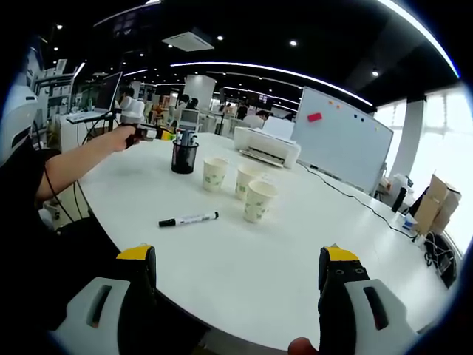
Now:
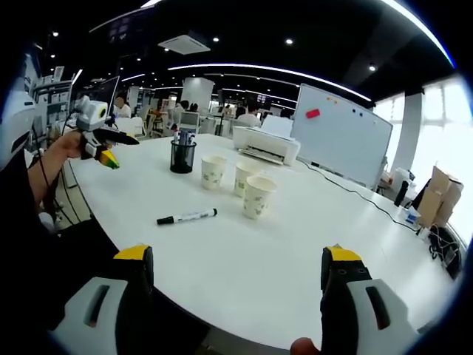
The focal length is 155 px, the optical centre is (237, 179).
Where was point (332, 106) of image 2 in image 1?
[334, 110]
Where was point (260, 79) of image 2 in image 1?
[262, 79]
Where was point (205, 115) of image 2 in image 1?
[206, 113]
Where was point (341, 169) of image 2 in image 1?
[338, 173]
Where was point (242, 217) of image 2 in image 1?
[243, 221]
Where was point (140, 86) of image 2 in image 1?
[142, 82]
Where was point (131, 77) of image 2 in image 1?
[133, 72]
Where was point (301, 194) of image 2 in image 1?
[301, 198]
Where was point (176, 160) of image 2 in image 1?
[177, 160]
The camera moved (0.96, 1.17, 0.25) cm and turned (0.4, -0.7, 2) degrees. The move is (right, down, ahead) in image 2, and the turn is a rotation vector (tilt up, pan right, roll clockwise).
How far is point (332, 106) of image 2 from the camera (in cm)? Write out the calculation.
Same point in image 1: (334, 110)
Lens distortion: too large to triangulate
Depth by eye ≈ 95.3 cm
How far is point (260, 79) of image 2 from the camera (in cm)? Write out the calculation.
Same point in image 1: (262, 79)
Lens distortion: too large to triangulate
Depth by eye ≈ 466.0 cm
